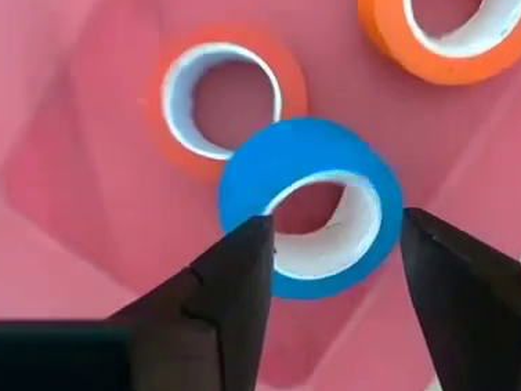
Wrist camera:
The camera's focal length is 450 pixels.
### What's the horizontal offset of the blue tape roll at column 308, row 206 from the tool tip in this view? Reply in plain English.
Compared with the fingertips, the blue tape roll at column 308, row 206 sits off to the side by 0.4 centimetres to the left.

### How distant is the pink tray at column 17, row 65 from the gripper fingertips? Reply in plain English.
The pink tray at column 17, row 65 lies roughly 17.1 centimetres from the fingertips.

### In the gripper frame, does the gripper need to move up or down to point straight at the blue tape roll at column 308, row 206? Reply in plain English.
In the gripper's frame, pointing straight at the blue tape roll at column 308, row 206 requires the gripper to move down.

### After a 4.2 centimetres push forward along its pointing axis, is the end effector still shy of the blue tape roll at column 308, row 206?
Yes

